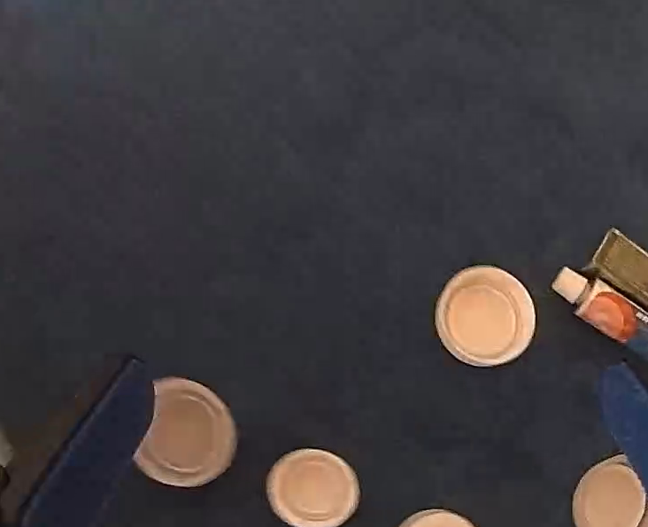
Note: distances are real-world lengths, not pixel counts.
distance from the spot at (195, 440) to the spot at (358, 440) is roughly 2.4in
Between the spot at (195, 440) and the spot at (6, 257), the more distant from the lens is the spot at (6, 257).
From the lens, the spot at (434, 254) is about 8.8in away.
